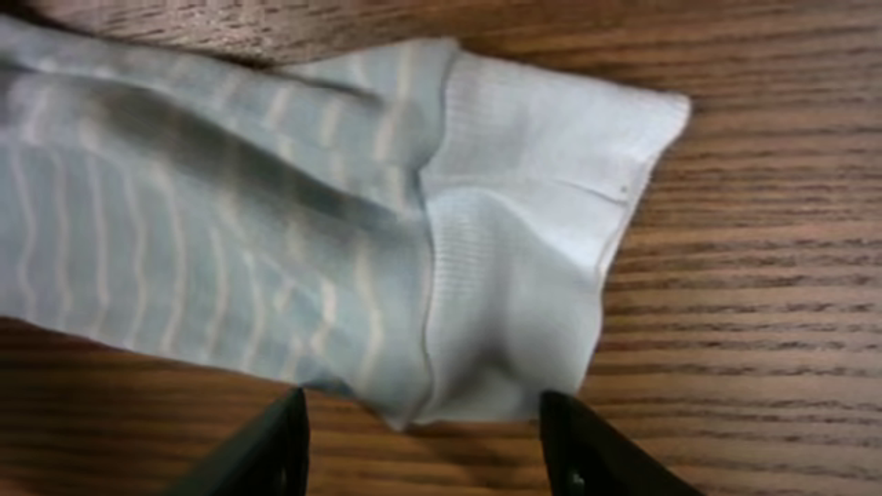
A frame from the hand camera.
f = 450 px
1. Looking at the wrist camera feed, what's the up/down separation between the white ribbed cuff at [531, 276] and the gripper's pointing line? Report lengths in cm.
Up: 3.2 centimetres
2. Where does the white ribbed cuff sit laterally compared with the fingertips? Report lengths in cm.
Right: 1.8 centimetres
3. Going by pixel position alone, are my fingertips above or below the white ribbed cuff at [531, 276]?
Below
